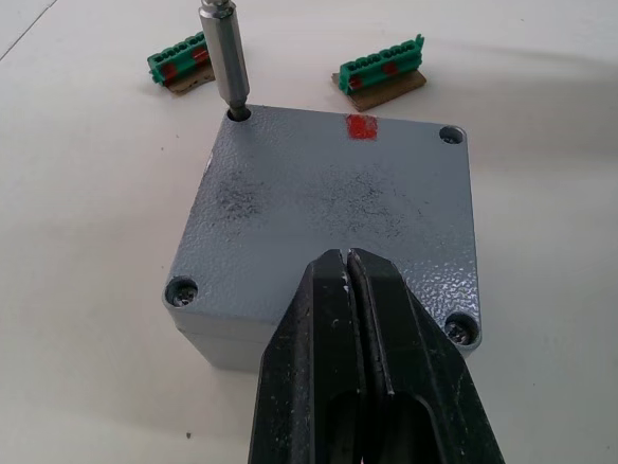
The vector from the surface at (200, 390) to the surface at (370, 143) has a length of 9.3 cm.
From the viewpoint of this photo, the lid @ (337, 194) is 11.3 cm away.
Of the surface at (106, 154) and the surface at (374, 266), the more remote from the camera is the surface at (106, 154).
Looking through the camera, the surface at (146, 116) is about 19.8 cm away.
